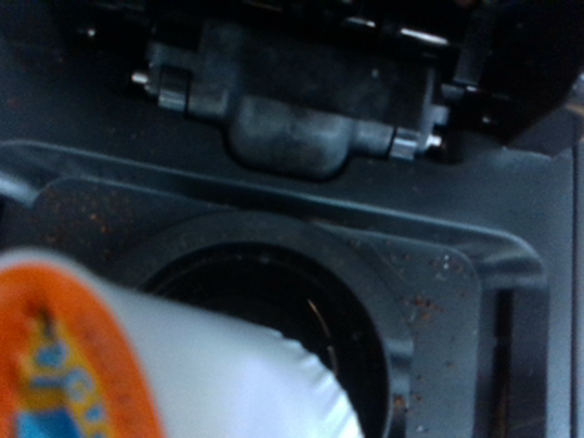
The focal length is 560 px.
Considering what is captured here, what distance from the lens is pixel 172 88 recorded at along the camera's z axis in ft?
0.32

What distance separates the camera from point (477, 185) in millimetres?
106

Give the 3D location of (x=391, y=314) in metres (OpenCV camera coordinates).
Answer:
(0.016, 0.017, 0.098)

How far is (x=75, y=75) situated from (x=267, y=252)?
0.151ft

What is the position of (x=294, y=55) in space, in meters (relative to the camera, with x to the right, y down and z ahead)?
(-0.001, -0.021, 0.074)

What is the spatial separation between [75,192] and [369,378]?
0.06 meters

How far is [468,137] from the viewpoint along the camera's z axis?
10.9cm

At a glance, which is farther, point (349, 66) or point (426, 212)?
point (426, 212)

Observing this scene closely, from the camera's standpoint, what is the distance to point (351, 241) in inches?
4.29

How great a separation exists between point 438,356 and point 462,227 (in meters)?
0.03

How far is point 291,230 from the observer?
9.9 centimetres

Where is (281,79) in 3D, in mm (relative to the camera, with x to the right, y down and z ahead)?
(-3, -18, 73)

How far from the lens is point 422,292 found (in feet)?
0.36

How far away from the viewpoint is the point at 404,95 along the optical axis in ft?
0.25

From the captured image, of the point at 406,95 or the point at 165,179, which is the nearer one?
the point at 406,95

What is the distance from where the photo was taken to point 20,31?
0.313ft

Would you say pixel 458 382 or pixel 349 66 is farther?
pixel 458 382

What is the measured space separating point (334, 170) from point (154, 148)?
0.106 ft

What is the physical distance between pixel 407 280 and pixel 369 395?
0.02 meters

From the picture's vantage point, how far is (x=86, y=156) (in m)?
0.10

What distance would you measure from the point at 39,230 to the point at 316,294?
0.05 m
